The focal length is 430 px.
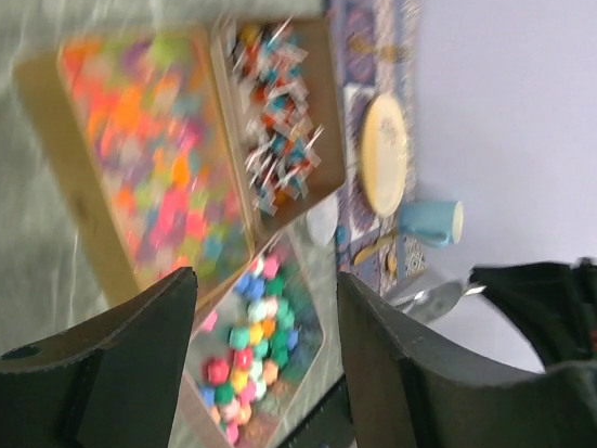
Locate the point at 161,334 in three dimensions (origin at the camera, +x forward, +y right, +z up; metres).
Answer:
(0.108, -0.035, -0.029)

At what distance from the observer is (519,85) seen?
2.624 feet

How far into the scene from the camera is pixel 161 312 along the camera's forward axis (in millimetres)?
107

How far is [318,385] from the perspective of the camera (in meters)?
0.60

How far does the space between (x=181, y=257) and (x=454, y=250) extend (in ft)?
2.41

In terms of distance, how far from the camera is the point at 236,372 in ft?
1.36

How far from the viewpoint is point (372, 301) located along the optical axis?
0.373ft

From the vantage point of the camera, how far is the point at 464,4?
2.679 feet

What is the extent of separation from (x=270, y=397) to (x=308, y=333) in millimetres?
85

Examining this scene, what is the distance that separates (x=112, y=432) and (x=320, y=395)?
56.9cm

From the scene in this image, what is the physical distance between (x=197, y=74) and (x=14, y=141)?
13.4 centimetres

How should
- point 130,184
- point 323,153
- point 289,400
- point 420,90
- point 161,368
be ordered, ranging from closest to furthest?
1. point 161,368
2. point 130,184
3. point 289,400
4. point 323,153
5. point 420,90

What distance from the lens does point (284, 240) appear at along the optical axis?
1.435 ft

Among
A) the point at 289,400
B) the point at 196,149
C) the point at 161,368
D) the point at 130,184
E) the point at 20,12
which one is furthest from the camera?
the point at 289,400

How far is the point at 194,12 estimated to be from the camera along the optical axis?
14.15 inches

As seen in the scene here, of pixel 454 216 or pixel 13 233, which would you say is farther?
pixel 454 216

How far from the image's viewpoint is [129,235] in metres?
0.30

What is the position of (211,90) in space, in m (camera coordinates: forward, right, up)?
(0.316, -0.065, 0.100)

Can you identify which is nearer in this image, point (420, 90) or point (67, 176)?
point (67, 176)

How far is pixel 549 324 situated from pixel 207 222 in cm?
30.5

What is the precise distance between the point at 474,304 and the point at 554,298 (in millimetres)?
585

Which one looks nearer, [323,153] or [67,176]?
[67,176]

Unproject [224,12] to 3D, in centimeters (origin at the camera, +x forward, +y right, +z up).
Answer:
(39.2, -6.9, 19.6)
